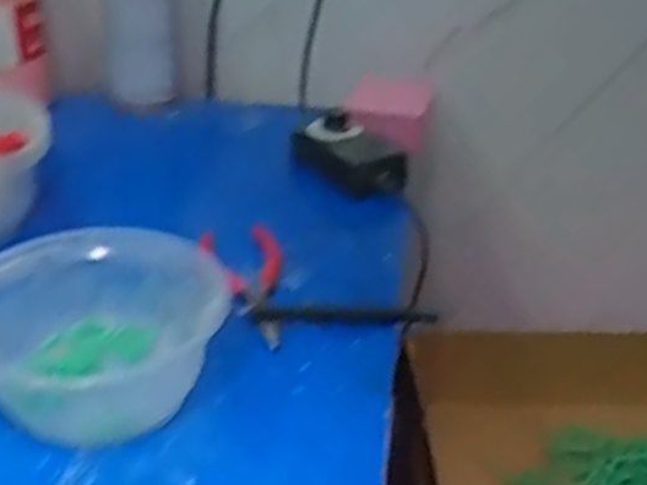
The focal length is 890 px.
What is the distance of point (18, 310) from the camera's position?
1.591 ft

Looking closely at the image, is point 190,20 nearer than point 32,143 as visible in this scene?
No

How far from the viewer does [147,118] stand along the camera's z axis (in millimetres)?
821

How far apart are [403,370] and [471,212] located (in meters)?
0.266

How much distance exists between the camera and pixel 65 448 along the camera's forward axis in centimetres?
43.1

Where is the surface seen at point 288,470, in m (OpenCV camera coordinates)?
(-0.017, 0.110, 0.430)

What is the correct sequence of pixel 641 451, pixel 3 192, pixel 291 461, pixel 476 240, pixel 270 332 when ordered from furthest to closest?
pixel 476 240
pixel 641 451
pixel 3 192
pixel 270 332
pixel 291 461

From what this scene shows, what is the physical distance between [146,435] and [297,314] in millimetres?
115

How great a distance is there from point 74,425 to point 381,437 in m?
0.151

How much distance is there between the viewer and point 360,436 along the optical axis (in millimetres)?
445

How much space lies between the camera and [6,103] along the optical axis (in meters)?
0.603

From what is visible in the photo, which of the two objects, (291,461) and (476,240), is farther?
(476,240)

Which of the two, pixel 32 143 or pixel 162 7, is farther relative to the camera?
pixel 162 7

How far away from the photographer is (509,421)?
0.873 metres

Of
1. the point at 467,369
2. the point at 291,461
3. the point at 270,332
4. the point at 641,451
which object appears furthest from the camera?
the point at 467,369

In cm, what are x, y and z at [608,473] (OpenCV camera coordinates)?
(24.2, 19.6, 76.8)

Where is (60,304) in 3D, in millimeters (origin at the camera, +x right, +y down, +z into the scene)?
(-150, 35, 505)

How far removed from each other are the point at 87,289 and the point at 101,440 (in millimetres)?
100

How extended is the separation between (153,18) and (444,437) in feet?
1.500

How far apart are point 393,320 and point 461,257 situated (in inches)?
21.49

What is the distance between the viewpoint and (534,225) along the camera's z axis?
92.7 centimetres

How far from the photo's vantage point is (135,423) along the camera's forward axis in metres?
0.444

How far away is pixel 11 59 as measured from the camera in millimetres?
751
